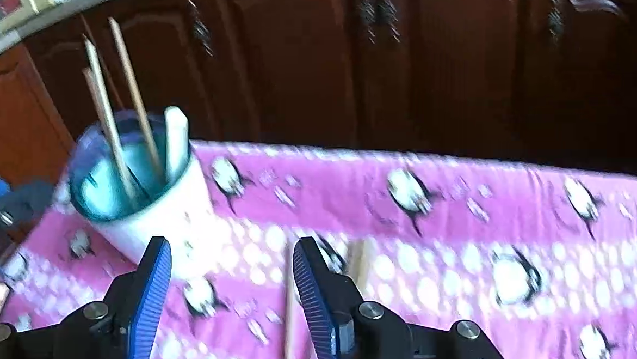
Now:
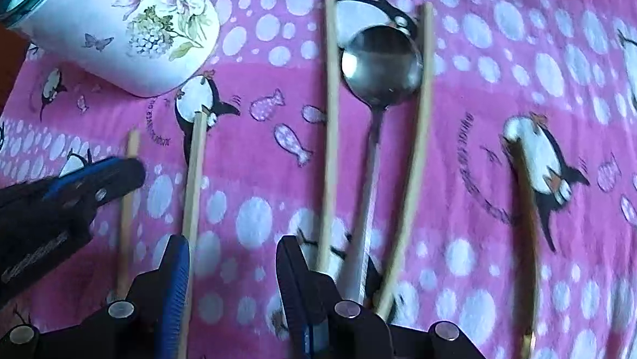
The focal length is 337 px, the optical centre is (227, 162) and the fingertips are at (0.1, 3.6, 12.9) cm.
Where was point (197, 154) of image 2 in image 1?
[199, 331]
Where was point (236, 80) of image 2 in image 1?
[228, 288]
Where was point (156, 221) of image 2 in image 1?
out of view
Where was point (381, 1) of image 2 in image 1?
[326, 246]
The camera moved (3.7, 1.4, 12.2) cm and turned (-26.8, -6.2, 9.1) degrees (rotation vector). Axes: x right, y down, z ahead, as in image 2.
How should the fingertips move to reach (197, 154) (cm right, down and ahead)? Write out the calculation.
Same point in image 1: (199, 331)
Lens distortion: large, but it mostly cancels out here
Corrected for the turn = (199, 331) rotated by (26.8, 6.2, -9.1) degrees = (249, 161)
Shift in x = 249 - 197 = 52 px
Pixels from centre = 249 - 227 = 22 px
Depth = (focal length · move right - pixels from centre · move ahead) / shift = (337 · 3.7 - 22 · 12.2) / 52 = (1246.9 - 268.4) / 52 = 978.5 / 52 = 18.8 cm
Right of the camera = (x - centre x) · depth / focal length = (197 - 227) · 18.8 / 337 = -1.7 cm
Down from the camera = (y - centre y) · depth / focal length = (154 - 162) · 18.8 / 337 = -0.4 cm
Offset = (right, down, depth) - fingertips = (-1.7, -0.4, 18.8) - (0.1, 3.6, 12.9) = (-1.8, -4.0, 5.9) cm
Between the fingers? no
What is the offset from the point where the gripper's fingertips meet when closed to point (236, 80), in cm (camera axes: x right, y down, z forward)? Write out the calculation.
Same point in image 1: (228, 288)
Lens distortion: too large to triangulate
Depth by eye ≈ 19.3 cm
Right of the camera = (x - centre x) · depth / focal length = (236 - 227) · 19.3 / 337 = 0.5 cm
Down from the camera = (y - centre y) · depth / focal length = (80 - 162) · 19.3 / 337 = -4.7 cm
Offset = (right, down, depth) - fingertips = (0.5, -4.7, 19.3) - (0.1, 3.6, 12.9) = (0.4, -8.3, 6.4) cm
Between the fingers? no
